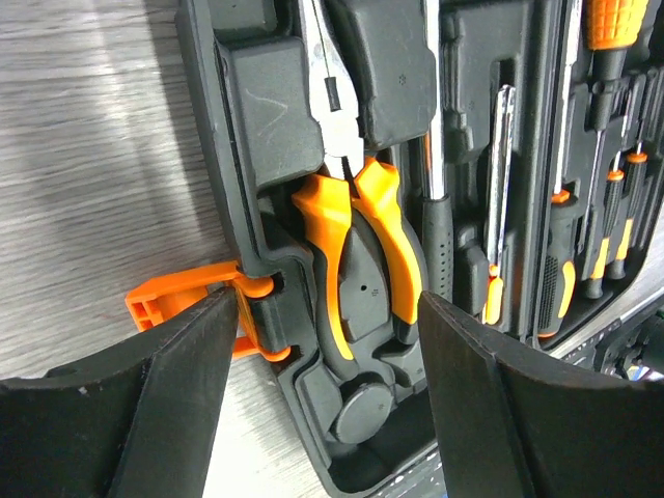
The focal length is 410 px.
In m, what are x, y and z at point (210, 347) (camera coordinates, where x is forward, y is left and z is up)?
(0.111, 0.033, -0.026)

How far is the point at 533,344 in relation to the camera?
0.814 feet

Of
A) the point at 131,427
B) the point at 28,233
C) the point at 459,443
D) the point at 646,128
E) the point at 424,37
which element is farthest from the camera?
the point at 646,128

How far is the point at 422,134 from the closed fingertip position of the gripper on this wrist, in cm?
7.1

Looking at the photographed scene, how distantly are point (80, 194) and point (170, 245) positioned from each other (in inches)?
1.25

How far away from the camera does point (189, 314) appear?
0.11 metres

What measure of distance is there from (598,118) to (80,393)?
0.26m

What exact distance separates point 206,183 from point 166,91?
1.23 inches

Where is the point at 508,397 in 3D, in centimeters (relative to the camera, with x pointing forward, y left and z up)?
(7.1, -3.1, -2.6)

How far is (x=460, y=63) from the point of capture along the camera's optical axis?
0.481 feet

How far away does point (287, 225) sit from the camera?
0.14 metres

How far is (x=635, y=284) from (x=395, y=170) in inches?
15.53

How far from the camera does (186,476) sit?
9.5cm

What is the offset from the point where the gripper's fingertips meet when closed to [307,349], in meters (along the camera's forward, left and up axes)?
(0.011, 0.008, -0.022)

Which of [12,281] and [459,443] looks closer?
[459,443]

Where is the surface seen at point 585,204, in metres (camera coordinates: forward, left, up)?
(0.240, -0.151, 0.027)

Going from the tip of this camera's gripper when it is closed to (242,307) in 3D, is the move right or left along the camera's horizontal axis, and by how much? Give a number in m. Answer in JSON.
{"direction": "left", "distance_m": 0.030}

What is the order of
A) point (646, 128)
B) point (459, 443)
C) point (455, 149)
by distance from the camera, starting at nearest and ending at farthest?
point (459, 443) → point (455, 149) → point (646, 128)

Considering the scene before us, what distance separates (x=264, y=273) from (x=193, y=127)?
2.10 inches

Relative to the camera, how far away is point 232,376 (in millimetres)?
174

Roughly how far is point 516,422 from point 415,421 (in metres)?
0.18

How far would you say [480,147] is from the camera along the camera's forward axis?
0.17 meters

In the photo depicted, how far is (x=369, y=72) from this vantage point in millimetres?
131

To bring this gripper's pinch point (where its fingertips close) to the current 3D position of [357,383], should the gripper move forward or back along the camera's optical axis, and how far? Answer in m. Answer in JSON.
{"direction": "forward", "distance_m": 0.040}

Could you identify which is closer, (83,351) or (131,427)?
(131,427)

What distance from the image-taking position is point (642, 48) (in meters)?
0.23

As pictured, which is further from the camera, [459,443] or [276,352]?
[276,352]
